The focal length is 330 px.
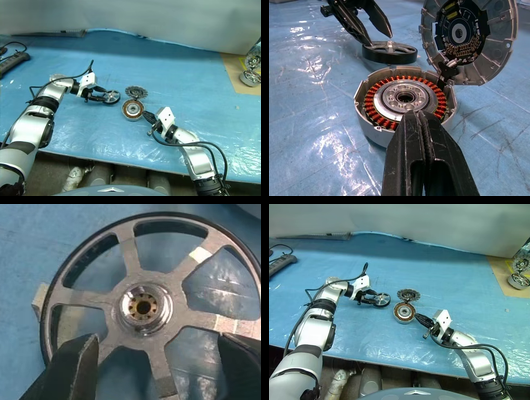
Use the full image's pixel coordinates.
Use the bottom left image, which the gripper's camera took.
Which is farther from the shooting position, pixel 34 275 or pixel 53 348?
pixel 34 275

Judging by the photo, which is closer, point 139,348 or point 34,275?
point 139,348

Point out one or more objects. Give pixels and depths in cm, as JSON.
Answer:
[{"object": "flat rotor", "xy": [153, 320], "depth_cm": 11.7}]

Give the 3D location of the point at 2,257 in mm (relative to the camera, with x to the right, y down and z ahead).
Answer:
(-63, -22, 162)

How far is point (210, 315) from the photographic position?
0.122 m

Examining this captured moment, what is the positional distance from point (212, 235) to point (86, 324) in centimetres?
6.3

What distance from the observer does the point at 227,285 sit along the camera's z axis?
149mm

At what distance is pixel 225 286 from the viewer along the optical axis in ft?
0.488

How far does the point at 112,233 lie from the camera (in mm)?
136

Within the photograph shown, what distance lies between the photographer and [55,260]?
0.161m

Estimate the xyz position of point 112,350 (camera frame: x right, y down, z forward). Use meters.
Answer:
(-0.007, 0.018, 0.123)

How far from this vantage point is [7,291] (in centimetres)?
15.3

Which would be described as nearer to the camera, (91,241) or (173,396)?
(173,396)

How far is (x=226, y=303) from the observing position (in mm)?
145

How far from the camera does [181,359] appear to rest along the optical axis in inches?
5.27

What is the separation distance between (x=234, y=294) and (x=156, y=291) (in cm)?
4.5

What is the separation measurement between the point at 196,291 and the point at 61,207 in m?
0.084

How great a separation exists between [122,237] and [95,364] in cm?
5.7
